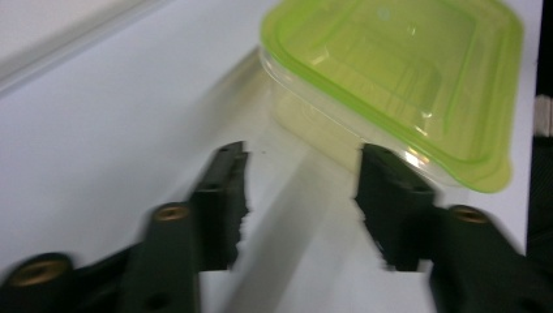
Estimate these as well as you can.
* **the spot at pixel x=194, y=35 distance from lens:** 0.18 m.
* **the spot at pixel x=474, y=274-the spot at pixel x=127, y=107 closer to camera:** The spot at pixel x=474, y=274.
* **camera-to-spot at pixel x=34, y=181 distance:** 0.12 m.
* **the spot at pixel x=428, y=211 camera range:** 0.07 m.
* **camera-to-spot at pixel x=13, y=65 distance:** 0.13 m.
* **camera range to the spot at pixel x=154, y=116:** 0.14 m.
